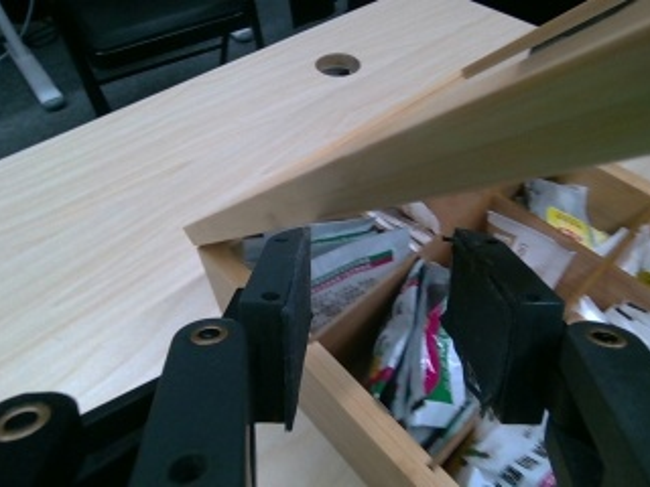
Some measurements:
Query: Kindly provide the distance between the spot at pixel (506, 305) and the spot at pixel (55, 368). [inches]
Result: Roughly 11 inches in a straight line.
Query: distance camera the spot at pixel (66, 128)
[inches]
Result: That's 56 inches.
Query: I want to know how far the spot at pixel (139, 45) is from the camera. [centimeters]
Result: It's 99 centimeters away.
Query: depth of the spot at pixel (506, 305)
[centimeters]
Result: That's 7 centimeters.
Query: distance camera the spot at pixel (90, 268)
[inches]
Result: 12 inches.
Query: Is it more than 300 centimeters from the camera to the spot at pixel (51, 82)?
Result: No.
